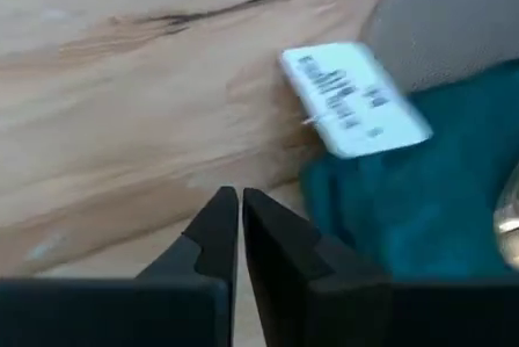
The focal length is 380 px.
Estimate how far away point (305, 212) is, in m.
0.142
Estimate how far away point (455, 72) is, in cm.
16.1
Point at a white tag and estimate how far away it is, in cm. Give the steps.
Position in the image: (355, 100)
Endpoints: (306, 47), (388, 149)
Span in the image = √((388 − 306)² + (149 − 47)²) = 131 px
True span ≈ 4.9 cm
Distance = focal length × true span / span in the image = 380 × 4.9 / 131 = 14.2 cm
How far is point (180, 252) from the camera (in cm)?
6.6
